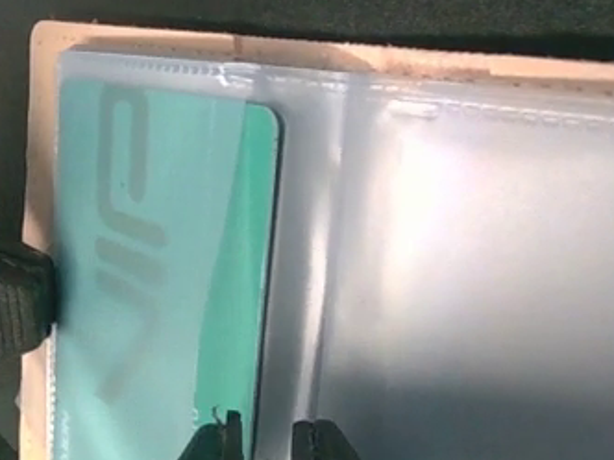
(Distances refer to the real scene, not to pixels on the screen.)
The distance separating point (185, 183) and point (74, 374) is roughly 49 mm.
The distance separating point (117, 124) and point (418, 85) is roughly 56 mm.
The distance separating point (189, 220) and point (330, 252) is roughly 25 mm.
From the lens, point (74, 374) is about 132 mm away.
